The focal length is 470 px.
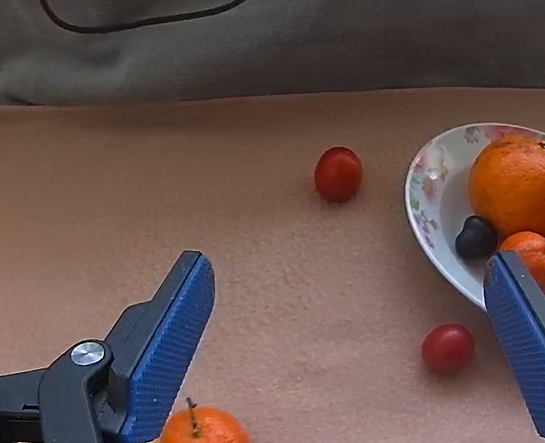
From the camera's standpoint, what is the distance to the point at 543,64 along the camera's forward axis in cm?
35.3

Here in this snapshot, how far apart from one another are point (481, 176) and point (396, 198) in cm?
6.0

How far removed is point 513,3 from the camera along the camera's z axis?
299mm

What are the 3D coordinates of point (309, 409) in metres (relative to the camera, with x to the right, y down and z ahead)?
(0.014, 0.087, 0.205)

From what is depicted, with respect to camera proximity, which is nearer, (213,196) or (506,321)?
(506,321)

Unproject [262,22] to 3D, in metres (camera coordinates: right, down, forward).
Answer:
(-0.009, -0.126, 0.283)

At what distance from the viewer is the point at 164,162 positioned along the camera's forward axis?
0.306m

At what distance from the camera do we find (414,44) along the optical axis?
313 mm

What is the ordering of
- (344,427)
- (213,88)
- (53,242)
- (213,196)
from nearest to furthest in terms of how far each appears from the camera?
(344,427) → (53,242) → (213,196) → (213,88)

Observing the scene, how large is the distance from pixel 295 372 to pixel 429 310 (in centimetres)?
8.0

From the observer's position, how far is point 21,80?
1.018ft

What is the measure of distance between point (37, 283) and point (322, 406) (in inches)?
6.39

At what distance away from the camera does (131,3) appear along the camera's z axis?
273 millimetres

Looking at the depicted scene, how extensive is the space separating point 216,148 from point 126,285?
117 millimetres

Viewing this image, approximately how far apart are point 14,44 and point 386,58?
11.01 inches

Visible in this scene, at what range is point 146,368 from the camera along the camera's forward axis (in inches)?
3.26

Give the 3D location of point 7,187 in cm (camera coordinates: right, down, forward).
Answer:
(-17.8, -1.4, 28.0)

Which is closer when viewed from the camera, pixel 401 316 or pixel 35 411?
pixel 35 411

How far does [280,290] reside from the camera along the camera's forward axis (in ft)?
0.814

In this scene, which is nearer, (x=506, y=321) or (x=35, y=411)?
(x=35, y=411)

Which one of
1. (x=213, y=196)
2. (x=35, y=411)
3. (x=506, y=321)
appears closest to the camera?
(x=35, y=411)

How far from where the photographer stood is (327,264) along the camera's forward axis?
10.28 inches

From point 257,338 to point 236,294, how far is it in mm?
28
